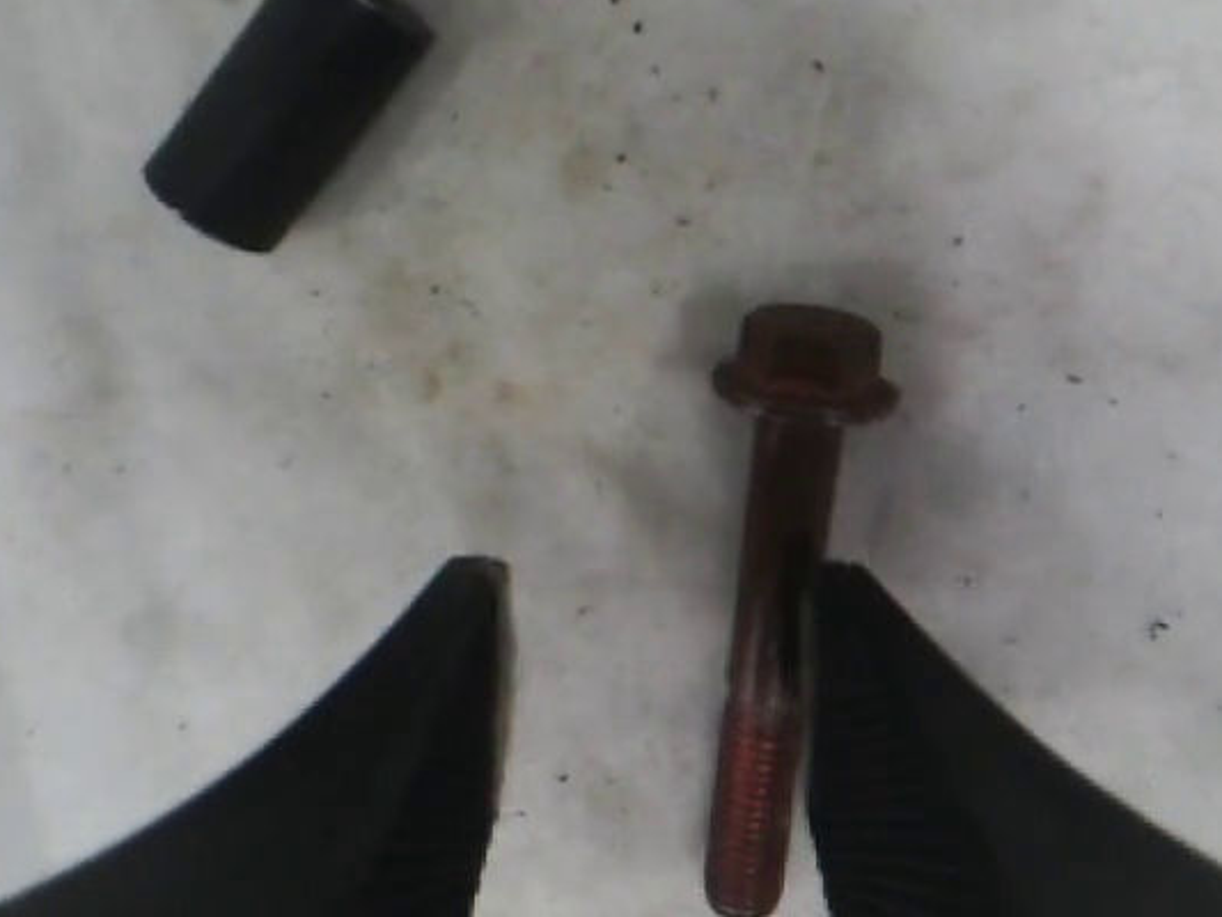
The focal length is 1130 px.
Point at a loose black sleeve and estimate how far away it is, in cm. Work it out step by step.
Position in the image: (285, 97)
Endpoints: (223, 58), (351, 150)
Size in the image = √((351 − 223)² + (150 − 58)²) = 158 px
True size ≈ 1.7 cm
Distance from the camera = focal length × true size ÷ size in the image = 1130 × 1.7 ÷ 158 = 12.2 cm
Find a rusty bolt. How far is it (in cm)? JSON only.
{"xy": [789, 571], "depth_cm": 12.8}
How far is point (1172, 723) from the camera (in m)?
0.133
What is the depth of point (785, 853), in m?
0.139
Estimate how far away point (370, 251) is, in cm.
14.8
